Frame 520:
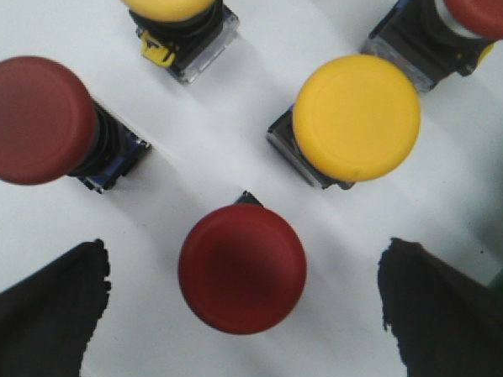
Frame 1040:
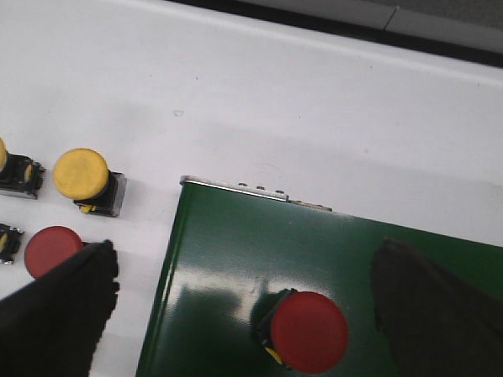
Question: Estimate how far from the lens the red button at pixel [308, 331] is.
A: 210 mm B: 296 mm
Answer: A

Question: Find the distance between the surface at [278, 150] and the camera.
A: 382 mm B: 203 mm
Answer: A

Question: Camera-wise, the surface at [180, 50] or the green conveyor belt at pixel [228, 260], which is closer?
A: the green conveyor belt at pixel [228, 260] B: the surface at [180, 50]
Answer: A

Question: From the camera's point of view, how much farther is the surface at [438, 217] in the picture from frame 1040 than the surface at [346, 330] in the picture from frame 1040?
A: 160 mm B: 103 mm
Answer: A

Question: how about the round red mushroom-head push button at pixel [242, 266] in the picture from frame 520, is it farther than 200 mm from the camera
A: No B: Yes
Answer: A

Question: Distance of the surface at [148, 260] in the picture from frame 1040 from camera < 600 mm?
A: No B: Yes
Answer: B

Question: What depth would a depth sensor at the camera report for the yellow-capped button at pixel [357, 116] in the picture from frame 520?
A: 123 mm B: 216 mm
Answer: A

